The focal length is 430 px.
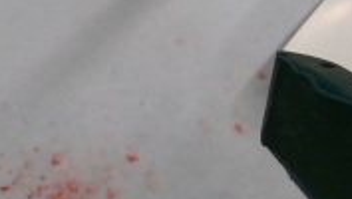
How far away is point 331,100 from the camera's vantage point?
0.09 m

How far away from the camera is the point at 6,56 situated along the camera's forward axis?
21.1 centimetres

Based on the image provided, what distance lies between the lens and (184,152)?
0.18m

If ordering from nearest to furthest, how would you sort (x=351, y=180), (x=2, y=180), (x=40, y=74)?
1. (x=351, y=180)
2. (x=2, y=180)
3. (x=40, y=74)

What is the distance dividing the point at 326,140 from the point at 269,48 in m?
0.13

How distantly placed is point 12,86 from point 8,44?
0.03 m

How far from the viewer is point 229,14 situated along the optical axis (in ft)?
0.74

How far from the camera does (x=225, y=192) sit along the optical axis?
0.17 m

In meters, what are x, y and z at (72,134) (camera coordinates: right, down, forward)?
(-0.046, 0.015, 0.187)

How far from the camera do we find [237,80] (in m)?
0.20

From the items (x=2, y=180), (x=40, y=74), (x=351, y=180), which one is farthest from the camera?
(x=40, y=74)

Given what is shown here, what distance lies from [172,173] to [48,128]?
0.193 ft

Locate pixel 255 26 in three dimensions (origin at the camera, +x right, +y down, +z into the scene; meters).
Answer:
(0.037, -0.035, 0.221)

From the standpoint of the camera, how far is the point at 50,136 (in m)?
0.19

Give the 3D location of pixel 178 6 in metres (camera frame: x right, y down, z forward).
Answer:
(0.000, -0.048, 0.229)

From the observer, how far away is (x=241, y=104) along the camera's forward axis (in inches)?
7.74

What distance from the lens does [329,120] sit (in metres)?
0.09

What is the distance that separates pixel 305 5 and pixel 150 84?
87 mm

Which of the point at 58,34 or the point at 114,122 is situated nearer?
the point at 114,122

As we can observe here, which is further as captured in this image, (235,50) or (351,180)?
(235,50)

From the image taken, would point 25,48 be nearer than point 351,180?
No

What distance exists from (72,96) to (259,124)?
0.08 metres

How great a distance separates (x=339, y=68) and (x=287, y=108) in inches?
0.51
